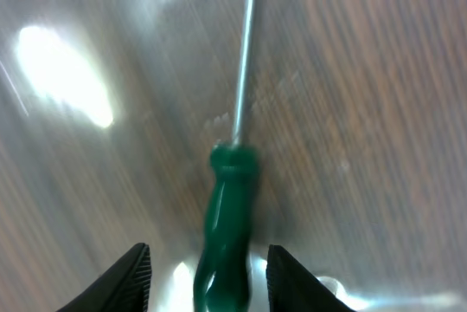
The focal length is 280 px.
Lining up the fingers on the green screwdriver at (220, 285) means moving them 0.4cm right and 1.0cm down.
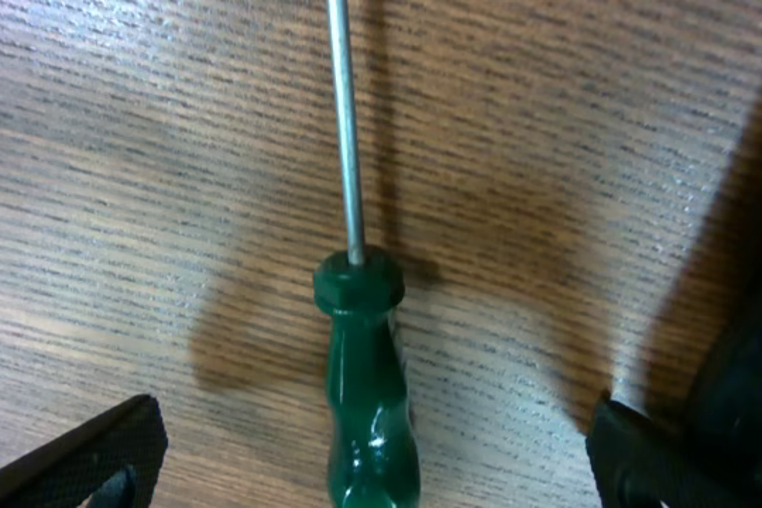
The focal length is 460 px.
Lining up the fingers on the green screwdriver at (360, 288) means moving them 0.3cm left and 3.4cm up.
